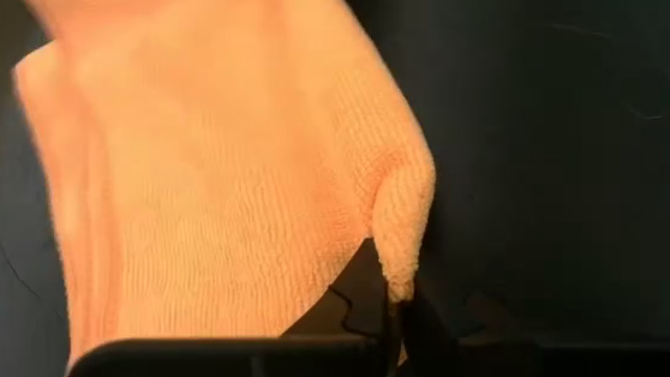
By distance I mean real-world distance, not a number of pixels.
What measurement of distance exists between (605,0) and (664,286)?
0.332 feet

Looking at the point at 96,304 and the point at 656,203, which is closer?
the point at 656,203

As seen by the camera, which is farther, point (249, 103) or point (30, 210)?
point (30, 210)

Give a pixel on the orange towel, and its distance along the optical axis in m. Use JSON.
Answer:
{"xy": [209, 177], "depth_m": 0.152}

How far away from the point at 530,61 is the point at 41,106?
21.4 cm

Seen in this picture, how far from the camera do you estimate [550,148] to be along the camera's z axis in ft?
0.42

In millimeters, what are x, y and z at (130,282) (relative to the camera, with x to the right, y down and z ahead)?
(-77, 36, 149)

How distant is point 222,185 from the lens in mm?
149

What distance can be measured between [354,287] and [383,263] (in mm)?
17

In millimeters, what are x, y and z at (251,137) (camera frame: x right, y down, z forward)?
(-31, -19, 150)

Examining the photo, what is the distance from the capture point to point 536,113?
132 millimetres

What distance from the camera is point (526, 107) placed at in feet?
0.44

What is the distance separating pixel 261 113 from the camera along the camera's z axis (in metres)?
0.15

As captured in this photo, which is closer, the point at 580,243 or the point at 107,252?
the point at 580,243

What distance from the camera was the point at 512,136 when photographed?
0.13m

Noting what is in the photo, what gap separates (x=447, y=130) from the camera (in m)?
0.14

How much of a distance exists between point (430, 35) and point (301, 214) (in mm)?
86

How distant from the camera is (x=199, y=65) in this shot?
165 millimetres
